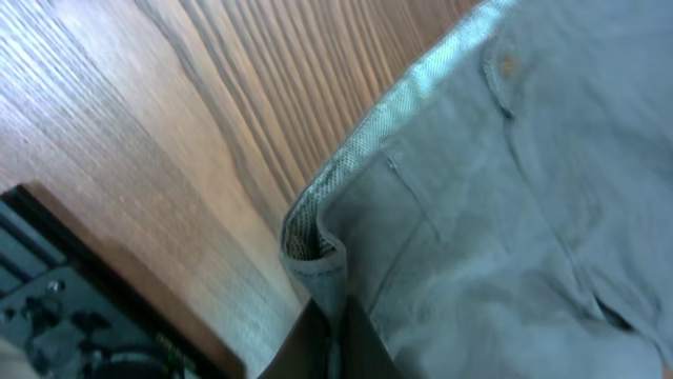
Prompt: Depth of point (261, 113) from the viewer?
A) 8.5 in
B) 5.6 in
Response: A)

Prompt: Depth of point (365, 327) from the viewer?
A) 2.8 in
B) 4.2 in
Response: A)

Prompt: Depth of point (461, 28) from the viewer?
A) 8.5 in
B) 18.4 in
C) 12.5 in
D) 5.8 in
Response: A)

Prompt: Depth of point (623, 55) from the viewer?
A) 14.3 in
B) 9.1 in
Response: B)

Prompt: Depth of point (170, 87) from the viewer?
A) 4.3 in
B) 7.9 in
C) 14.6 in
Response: B)

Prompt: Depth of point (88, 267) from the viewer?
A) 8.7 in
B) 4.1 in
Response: A)

